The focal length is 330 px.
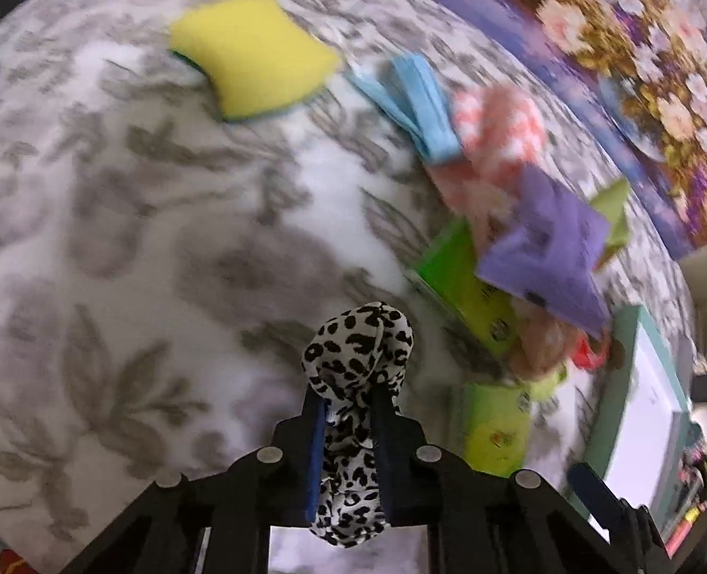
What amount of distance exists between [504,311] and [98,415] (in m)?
0.201

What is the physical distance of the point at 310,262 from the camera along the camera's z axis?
0.511 feet

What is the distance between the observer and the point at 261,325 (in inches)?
5.52

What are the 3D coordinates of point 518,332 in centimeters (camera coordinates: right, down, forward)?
(7.9, 2.1, 14.1)

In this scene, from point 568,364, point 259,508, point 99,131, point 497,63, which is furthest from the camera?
point 497,63

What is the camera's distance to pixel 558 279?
0.354 feet

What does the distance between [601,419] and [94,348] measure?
1.123 ft

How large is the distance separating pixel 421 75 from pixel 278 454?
214 millimetres

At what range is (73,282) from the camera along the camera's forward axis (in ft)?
0.370

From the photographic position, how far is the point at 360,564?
4.79 inches

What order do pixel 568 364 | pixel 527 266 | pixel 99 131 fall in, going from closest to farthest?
pixel 527 266, pixel 99 131, pixel 568 364

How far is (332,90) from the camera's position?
0.630 ft

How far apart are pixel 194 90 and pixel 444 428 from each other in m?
0.246

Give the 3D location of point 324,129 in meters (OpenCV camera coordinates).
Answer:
(-0.017, -0.095, 0.180)

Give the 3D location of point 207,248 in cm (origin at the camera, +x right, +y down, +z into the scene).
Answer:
(-6.7, -1.8, 14.0)

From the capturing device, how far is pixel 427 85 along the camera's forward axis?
0.572ft

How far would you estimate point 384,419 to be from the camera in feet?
0.316

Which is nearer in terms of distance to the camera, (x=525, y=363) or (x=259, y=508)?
(x=259, y=508)

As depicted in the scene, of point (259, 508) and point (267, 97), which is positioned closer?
point (259, 508)

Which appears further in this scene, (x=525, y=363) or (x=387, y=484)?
(x=525, y=363)

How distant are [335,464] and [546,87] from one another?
1.625 ft

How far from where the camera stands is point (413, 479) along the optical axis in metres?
0.072

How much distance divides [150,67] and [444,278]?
232 millimetres
